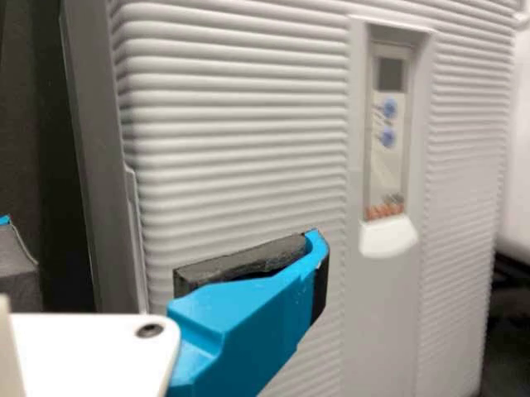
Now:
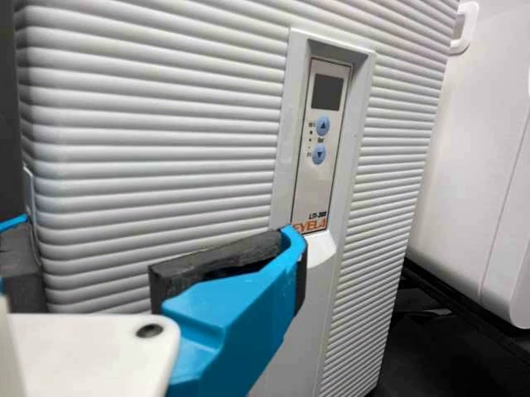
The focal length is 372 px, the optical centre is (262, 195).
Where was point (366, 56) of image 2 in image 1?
[426, 35]
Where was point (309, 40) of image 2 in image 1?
[368, 25]
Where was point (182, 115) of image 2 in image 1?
[254, 106]
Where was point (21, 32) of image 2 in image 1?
[115, 47]
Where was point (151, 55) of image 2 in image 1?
[224, 54]
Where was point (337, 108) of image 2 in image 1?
[402, 90]
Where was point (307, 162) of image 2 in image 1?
[377, 146]
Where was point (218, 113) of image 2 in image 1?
[286, 102]
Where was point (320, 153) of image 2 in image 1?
[389, 136]
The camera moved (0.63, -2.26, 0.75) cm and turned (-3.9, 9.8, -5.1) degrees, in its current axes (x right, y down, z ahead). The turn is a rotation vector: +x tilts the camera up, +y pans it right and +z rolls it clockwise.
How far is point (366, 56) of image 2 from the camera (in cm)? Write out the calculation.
In image 1: (426, 35)
Lens distortion: small
Without the rotation = (426, 35) rotated by (3.9, -9.8, 5.1) degrees = (372, 27)
Shift in y = 27 - 56 = -29 px
Pixels from centre = 27 - 195 = -168 px
Depth = (focal length · move down - pixels from centre · move ahead) / shift = (372 · (-2.26) - (-168) · 0.75) / (-29) = (-840.72 - (-126)) / (-29) = -714.72 / (-29) = 24.6 cm
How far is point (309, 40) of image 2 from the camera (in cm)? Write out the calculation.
In image 1: (368, 25)
Lens distortion: small
Without the rotation = (368, 25) rotated by (3.9, -9.8, 5.1) degrees = (320, 8)
Shift in y = 8 - 40 = -32 px
Pixels from centre = 8 - 195 = -187 px
Depth = (focal length · move down - pixels from centre · move ahead) / shift = (372 · (-2.26) - (-187) · 0.75) / (-32) = (-840.72 - (-140.25)) / (-32) = -700.47 / (-32) = 21.9 cm
